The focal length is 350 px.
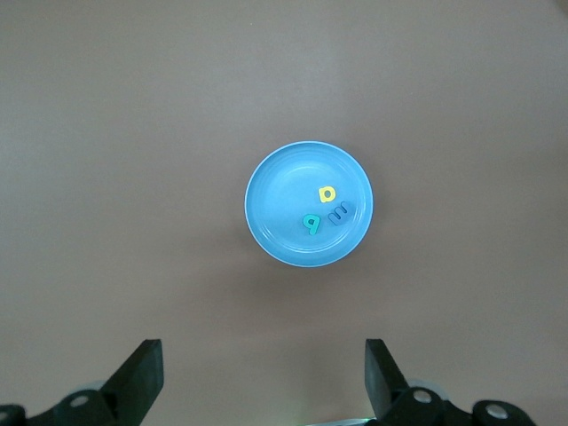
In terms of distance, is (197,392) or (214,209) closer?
(214,209)

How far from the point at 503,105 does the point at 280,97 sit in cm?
34.0

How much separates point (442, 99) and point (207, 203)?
39.7 cm

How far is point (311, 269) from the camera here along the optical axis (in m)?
0.572

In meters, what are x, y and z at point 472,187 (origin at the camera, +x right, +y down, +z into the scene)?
(0.297, -0.047, 0.547)

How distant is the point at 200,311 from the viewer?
1.929 feet

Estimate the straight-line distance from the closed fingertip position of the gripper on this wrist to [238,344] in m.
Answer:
0.472

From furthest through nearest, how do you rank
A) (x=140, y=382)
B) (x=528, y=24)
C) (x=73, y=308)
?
(x=73, y=308) > (x=528, y=24) > (x=140, y=382)

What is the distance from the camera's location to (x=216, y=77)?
512mm

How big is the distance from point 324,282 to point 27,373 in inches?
21.80

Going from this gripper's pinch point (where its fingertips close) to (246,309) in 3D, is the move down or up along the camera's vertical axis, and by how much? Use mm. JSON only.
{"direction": "down", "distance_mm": 96}

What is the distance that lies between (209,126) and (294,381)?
1.517 feet

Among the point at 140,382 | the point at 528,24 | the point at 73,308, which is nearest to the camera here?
the point at 140,382

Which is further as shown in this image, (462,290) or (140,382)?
(462,290)

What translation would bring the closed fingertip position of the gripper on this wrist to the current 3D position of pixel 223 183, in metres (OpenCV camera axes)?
(-0.090, -0.115, 0.380)

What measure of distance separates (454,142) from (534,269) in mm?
261

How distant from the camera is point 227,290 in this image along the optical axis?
0.580 meters

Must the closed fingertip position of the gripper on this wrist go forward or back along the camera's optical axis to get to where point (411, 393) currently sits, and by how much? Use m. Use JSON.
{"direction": "back", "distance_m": 0.057}

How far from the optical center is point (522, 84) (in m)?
0.515

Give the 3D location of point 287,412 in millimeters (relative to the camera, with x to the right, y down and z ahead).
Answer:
(2, 360, 629)

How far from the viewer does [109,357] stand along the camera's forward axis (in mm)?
605

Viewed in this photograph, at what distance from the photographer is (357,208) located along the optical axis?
54.0 cm

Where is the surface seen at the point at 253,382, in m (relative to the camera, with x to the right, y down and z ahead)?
(-0.060, 0.298, 0.616)

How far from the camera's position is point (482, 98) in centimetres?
51.9

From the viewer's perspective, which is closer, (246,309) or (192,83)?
(192,83)

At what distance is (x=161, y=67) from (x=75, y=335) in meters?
0.476

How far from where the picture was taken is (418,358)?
608 millimetres
